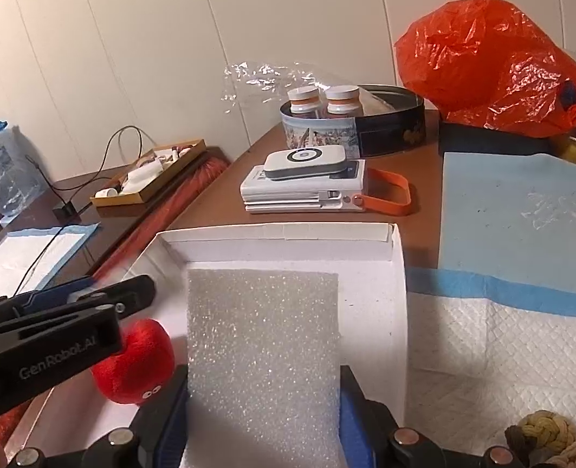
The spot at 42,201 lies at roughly 1033mm from the camera.
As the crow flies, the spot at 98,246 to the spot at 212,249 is 392mm.
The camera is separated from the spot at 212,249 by 347mm.
